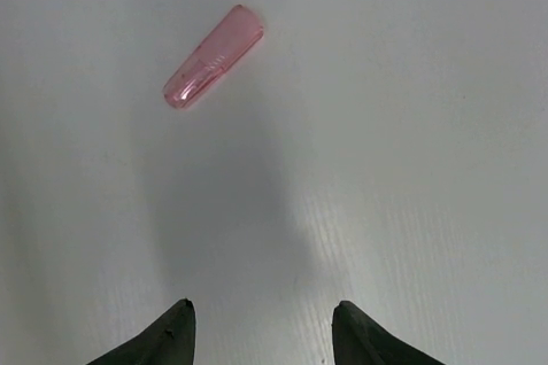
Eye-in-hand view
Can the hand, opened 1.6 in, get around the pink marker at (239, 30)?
yes
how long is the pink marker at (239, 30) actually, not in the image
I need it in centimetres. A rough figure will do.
9 cm
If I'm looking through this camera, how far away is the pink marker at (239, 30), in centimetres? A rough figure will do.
31 cm
